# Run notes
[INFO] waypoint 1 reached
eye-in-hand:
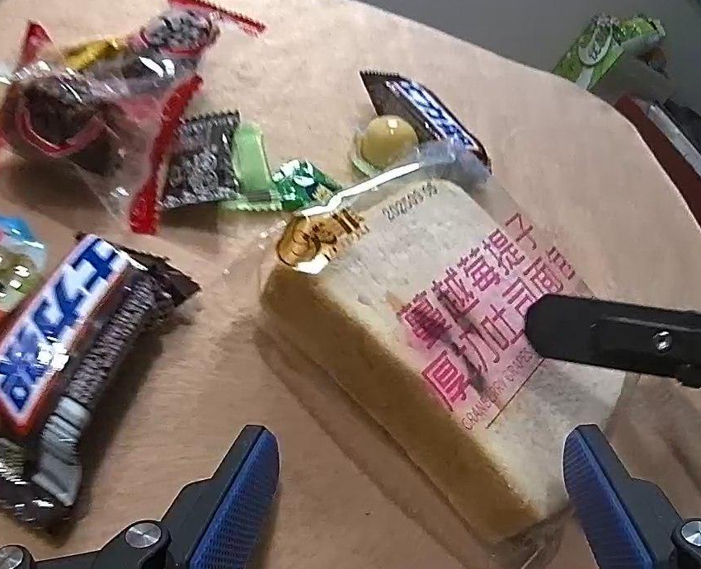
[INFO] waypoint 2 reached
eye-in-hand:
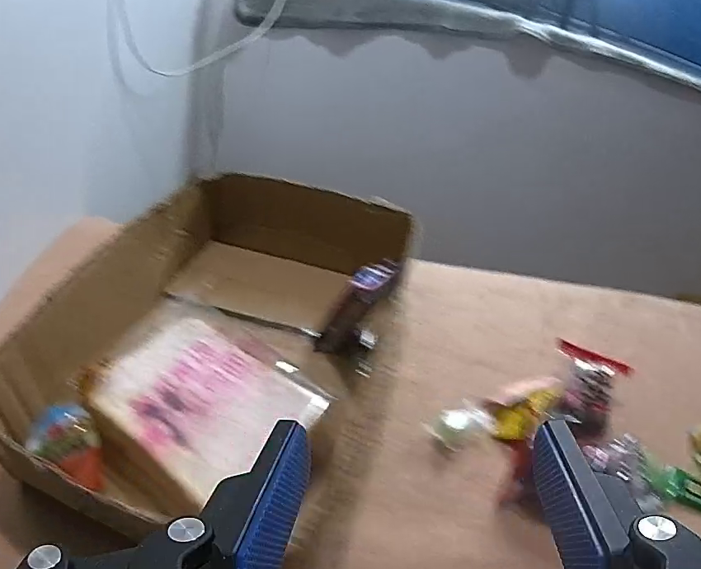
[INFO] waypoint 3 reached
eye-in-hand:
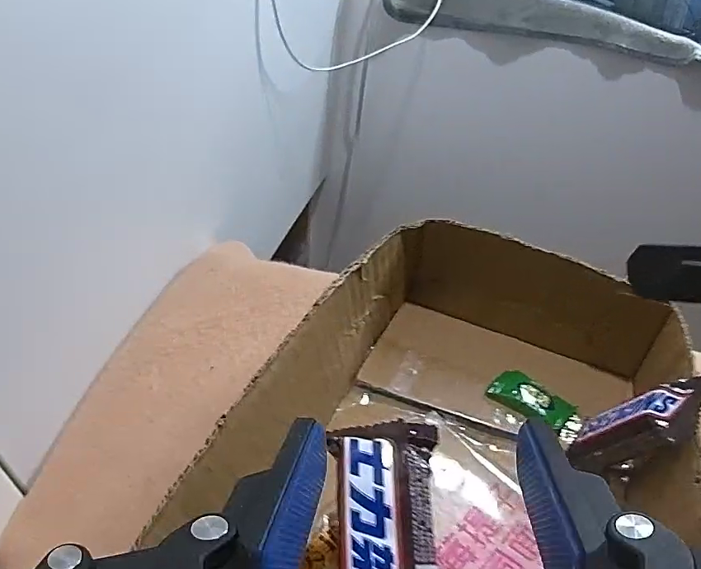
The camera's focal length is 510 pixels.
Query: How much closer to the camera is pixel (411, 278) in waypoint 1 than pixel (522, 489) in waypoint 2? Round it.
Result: 11 cm.
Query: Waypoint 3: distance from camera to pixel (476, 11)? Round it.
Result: Approximately 57 cm.
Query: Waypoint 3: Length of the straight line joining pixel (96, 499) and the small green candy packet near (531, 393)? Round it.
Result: Approximately 23 cm.
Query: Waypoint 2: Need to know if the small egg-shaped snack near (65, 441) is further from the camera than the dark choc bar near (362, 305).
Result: No.
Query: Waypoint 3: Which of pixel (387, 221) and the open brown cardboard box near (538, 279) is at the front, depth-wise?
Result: The open brown cardboard box near (538, 279).
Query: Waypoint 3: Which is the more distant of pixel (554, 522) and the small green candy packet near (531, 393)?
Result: The small green candy packet near (531, 393).
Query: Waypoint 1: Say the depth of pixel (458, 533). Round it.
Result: Approximately 13 cm.
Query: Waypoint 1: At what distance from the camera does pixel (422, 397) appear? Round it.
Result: Approximately 13 cm.
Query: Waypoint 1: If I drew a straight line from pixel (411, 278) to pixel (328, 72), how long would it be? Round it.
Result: Approximately 16 cm.
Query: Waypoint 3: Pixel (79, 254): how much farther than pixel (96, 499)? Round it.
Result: Approximately 3 cm.
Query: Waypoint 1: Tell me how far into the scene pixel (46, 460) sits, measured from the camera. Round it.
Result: Approximately 9 cm.
